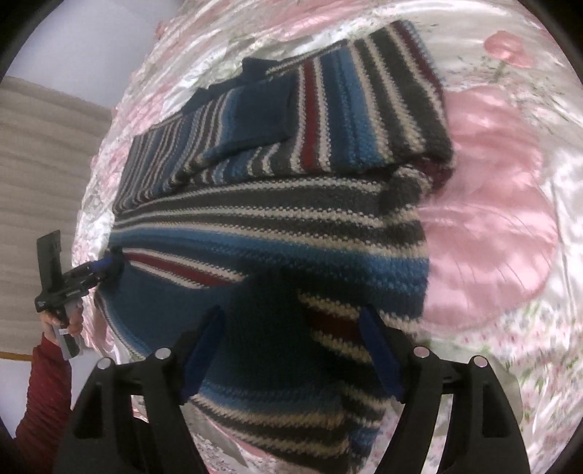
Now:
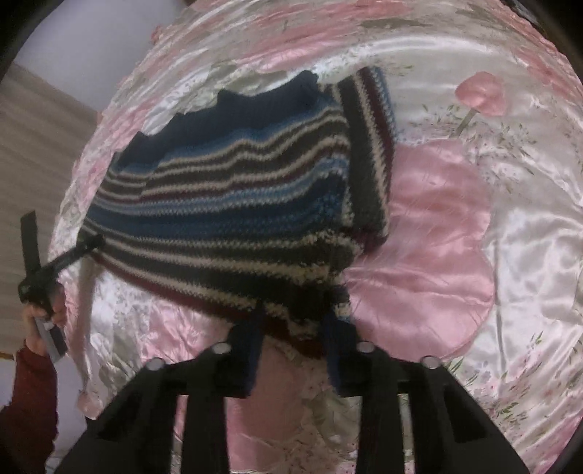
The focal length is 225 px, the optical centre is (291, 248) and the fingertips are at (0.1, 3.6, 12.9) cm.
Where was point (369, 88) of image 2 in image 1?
[405, 38]
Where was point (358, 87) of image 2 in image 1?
[394, 37]
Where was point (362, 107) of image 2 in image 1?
[402, 55]
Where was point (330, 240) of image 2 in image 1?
[398, 173]
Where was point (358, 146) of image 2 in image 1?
[406, 88]
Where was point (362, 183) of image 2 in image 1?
[423, 113]
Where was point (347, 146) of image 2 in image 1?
[396, 89]
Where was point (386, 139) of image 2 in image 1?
[433, 81]
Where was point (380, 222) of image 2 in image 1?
[449, 149]
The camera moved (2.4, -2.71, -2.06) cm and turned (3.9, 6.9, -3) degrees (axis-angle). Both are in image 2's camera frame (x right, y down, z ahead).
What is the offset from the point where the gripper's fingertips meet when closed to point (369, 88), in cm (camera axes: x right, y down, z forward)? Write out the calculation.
Match in image 1: (405, 38)
Lens distortion: too large to triangulate
Depth ~ 15.4 cm
Right of the camera ~ 7.0 cm
Down from the camera ~ -14.2 cm
Offset = (right, down, depth) - fingertips = (7.0, -14.2, 15.4) - (0.1, 3.6, 12.9) = (6.9, -17.8, 2.5) cm
Between the fingers? no
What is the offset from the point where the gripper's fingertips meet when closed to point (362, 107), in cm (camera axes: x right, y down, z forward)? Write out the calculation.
Match in image 1: (402, 55)
Lens distortion: too large to triangulate
Depth ~ 15.9 cm
Right of the camera ~ 6.2 cm
Down from the camera ~ -12.1 cm
Offset = (right, down, depth) - fingertips = (6.2, -12.1, 15.9) - (0.1, 3.6, 12.9) = (6.1, -15.7, 3.0) cm
Between the fingers? no
